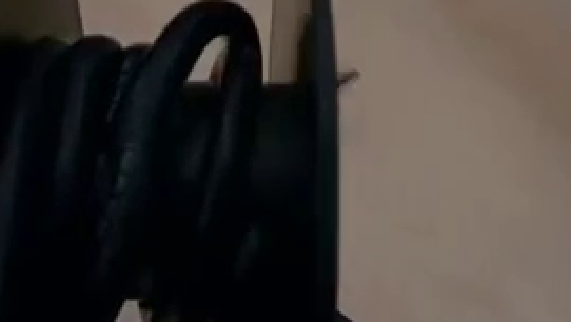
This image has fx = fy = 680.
In this photo, of point (435, 95) and the black spool at (119, 190), the one closer to the camera is the black spool at (119, 190).
The depth of point (409, 154) is 267 mm.
The depth of point (64, 114) is 84 mm.
Straight-line distance, point (435, 95) to the black spool at (119, 190): 211 mm.
